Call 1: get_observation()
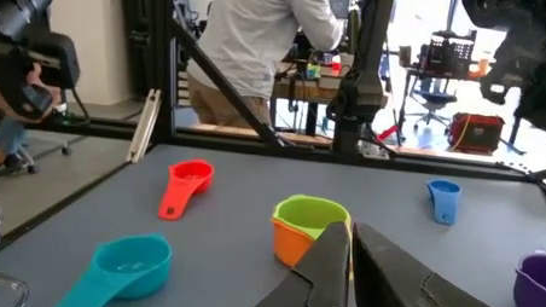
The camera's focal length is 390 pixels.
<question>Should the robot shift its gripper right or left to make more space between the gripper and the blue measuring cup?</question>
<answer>Right</answer>
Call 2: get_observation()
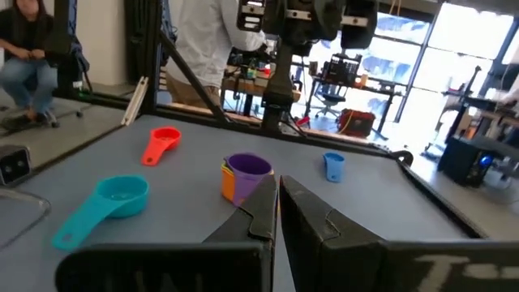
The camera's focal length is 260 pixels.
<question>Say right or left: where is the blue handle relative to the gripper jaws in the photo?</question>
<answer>Left</answer>
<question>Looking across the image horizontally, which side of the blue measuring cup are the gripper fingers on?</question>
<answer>Right</answer>
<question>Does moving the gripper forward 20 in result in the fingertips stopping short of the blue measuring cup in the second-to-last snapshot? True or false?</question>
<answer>False</answer>
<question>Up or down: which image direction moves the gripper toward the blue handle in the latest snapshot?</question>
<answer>Down</answer>
